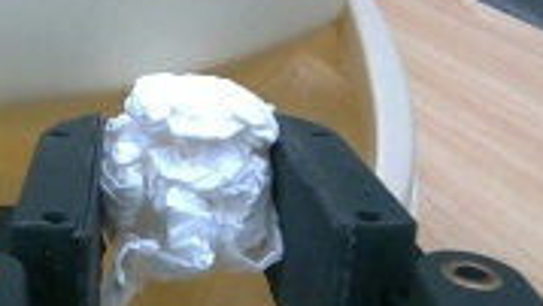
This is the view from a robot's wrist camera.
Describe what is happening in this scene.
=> A black two-fingered gripper is holding a crumpled piece of white paper or tissue. Behind it is a cream-coloured container with a yellowish-brown interior. A light wood-grain surface can be seen on the right.
Next: the cream bin seen at (380, 86) or the crumpled white paper ball seen at (192, 174), which is closer to the camera?
=> The crumpled white paper ball.
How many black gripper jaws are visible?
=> There are two black gripper jaws.
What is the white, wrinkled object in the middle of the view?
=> Crumpled paper or tissue
So how far away from us is point (477, 49) in this picture?
=> 45.1 cm.
